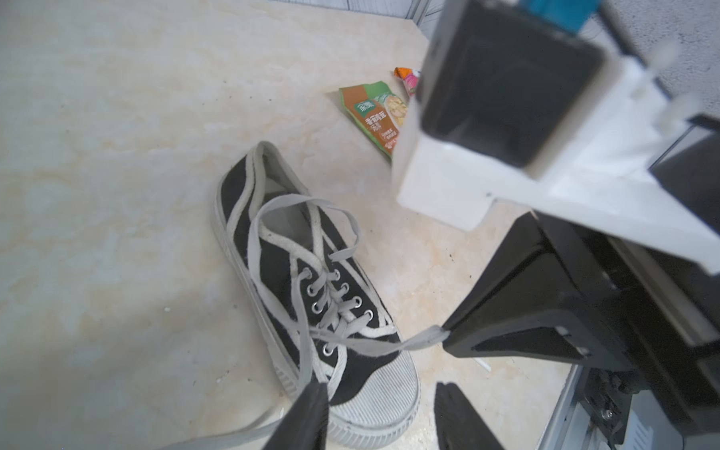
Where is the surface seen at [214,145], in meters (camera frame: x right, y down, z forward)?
(-0.147, -0.074, 0.286)

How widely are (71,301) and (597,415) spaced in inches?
20.27

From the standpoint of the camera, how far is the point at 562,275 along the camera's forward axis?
88 millimetres

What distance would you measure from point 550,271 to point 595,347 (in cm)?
3.5

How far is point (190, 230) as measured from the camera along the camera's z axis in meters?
0.236

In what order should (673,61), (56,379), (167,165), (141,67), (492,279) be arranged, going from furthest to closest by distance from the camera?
(673,61) > (141,67) > (167,165) > (56,379) > (492,279)

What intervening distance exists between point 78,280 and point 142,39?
262 mm

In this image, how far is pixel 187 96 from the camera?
0.303 m

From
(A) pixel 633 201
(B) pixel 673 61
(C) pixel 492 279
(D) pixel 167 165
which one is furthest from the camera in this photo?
(B) pixel 673 61

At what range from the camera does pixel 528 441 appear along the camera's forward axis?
0.258 m

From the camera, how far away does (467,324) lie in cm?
12.7

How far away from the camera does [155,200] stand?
23.7 centimetres

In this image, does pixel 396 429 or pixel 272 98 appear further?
pixel 272 98

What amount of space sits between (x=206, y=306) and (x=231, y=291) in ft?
0.066

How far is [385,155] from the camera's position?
0.385m

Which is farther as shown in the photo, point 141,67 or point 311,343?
point 141,67

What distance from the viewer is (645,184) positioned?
0.070 meters

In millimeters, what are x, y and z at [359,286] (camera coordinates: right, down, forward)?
(1, 47, 212)

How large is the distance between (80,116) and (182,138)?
0.239 feet

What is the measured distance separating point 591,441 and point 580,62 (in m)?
0.423

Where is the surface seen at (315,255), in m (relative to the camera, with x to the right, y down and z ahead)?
(-0.029, 0.020, 0.183)

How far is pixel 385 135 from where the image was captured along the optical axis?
1.272 feet

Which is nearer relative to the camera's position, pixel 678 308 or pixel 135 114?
pixel 678 308
